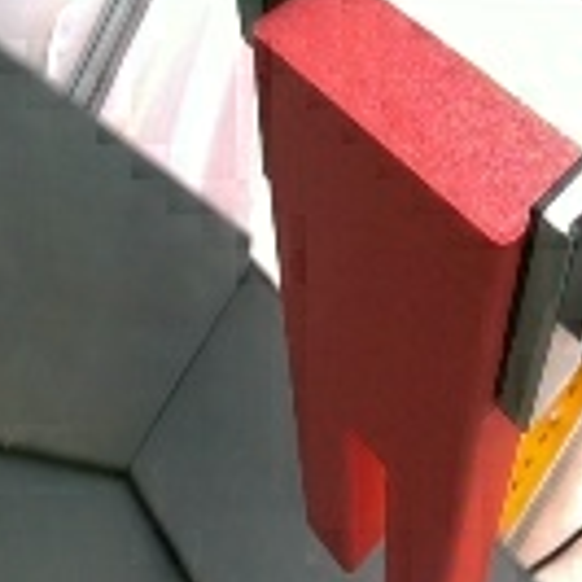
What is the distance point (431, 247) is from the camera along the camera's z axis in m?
0.11

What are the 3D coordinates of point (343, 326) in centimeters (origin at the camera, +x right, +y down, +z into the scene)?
(1.2, 0.6, 14.9)

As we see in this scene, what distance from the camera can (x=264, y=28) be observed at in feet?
0.43

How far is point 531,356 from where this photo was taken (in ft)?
0.36

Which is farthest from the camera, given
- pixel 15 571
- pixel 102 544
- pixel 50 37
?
pixel 50 37

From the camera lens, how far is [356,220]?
12.9cm

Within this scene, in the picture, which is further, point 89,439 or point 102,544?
point 89,439

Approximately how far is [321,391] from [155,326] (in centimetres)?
43.7

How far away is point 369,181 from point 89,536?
15.90 inches

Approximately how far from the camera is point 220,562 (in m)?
0.50

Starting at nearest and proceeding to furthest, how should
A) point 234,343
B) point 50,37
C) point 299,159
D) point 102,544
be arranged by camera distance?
point 299,159 → point 102,544 → point 234,343 → point 50,37

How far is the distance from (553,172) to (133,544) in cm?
44.4

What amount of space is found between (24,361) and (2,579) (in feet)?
0.45

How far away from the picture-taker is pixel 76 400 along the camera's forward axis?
0.52 meters

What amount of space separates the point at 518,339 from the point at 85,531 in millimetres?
414

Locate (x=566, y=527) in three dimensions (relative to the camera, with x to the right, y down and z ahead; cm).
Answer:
(24.5, 15.7, 57.6)

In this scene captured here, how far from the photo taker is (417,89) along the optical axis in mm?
120

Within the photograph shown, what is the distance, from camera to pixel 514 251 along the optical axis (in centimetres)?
10.2

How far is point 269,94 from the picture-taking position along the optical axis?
0.442 ft

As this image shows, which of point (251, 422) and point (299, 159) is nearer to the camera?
point (299, 159)

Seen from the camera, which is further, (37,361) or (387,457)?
(37,361)

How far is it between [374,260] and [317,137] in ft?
0.06

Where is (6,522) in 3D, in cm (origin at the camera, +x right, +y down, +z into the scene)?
(-17.0, 10.5, 42.1)
